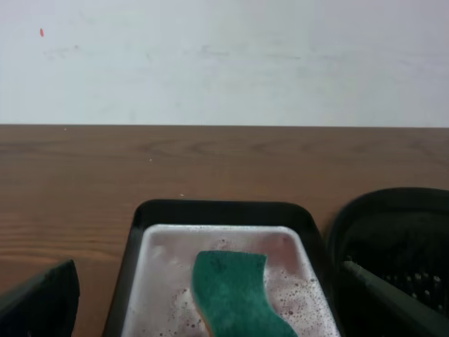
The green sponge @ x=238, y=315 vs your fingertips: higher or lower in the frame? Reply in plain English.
The green sponge @ x=238, y=315 is lower in the frame.
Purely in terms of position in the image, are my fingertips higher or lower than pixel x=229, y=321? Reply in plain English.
In the image, the fingertips appear higher than pixel x=229, y=321.
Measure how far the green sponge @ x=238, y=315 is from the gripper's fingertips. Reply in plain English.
Straight-line range from the fingertips to the green sponge @ x=238, y=315: 15.8 cm.
